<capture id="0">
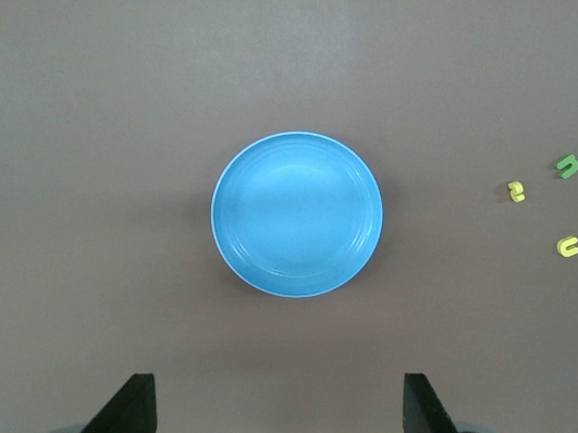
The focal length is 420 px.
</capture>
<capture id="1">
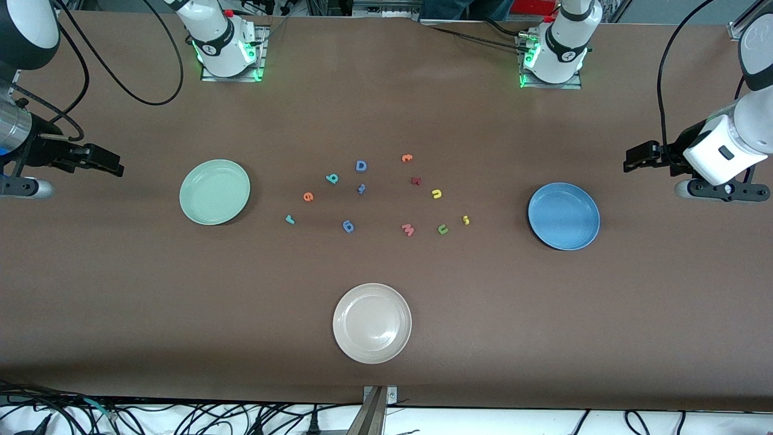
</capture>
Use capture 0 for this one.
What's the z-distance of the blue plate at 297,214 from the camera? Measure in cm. 50.2
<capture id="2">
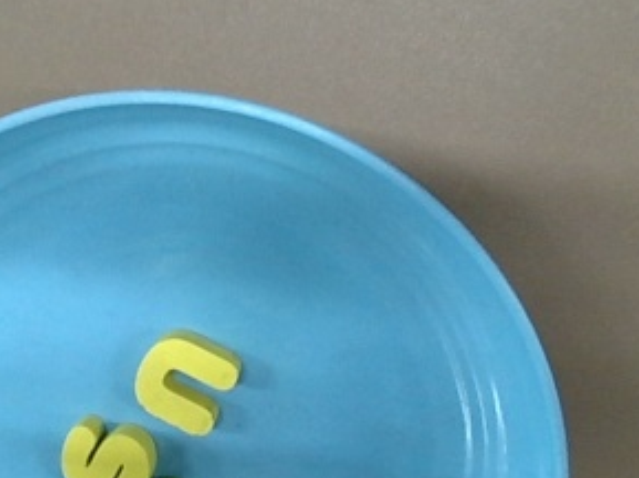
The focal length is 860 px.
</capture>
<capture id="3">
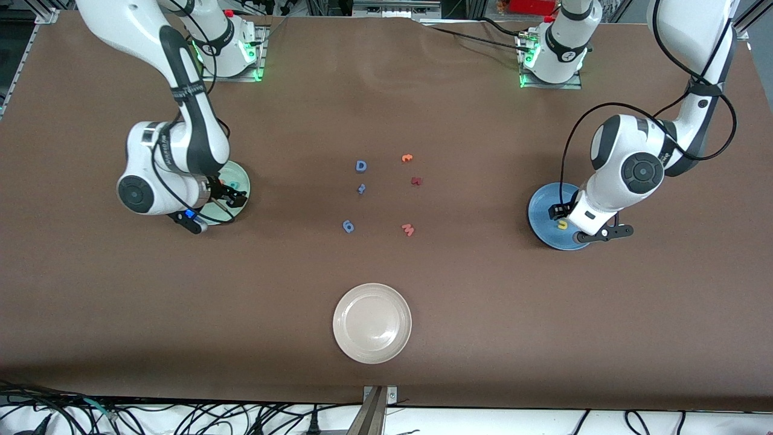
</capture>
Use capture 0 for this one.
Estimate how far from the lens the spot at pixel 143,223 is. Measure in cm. 50.7
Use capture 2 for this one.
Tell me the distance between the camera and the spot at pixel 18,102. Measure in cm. 21.5
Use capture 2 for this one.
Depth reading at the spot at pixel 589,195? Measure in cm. 21.8
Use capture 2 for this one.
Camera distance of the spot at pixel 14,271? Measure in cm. 21.6
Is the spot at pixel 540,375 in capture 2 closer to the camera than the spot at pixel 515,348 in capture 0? Yep.
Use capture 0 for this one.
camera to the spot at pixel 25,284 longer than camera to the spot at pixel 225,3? Yep.
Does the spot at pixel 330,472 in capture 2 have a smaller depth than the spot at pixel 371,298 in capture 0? Yep.
